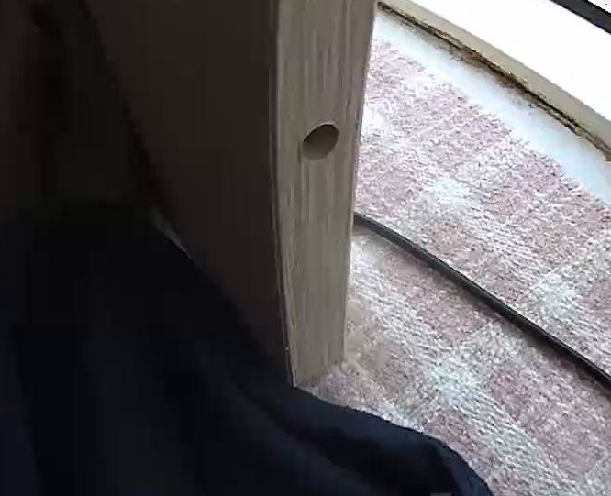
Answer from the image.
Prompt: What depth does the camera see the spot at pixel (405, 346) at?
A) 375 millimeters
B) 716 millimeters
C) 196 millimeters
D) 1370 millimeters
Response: C)

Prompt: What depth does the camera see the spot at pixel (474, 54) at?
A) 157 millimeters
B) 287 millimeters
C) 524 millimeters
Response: B)

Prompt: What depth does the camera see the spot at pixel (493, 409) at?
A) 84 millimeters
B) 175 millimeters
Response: B)

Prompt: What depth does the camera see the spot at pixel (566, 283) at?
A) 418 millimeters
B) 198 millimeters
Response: B)

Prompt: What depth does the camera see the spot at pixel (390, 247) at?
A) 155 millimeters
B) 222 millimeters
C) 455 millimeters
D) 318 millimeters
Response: B)

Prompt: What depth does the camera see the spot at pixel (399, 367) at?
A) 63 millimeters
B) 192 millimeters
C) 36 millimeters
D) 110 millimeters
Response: B)

